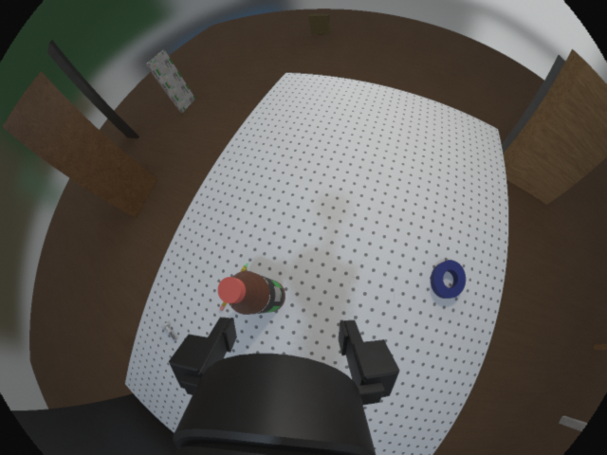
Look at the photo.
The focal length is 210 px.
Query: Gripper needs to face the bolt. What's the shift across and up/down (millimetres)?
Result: left 266 / down 181
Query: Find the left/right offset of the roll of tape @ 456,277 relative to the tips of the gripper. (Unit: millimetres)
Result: right 282
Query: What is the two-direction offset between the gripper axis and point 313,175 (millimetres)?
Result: right 34 / up 122
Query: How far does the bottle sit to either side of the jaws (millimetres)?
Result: left 49
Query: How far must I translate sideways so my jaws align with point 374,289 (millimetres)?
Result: right 132
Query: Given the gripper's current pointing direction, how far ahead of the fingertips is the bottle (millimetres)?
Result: 107
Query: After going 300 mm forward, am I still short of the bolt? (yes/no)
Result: No.
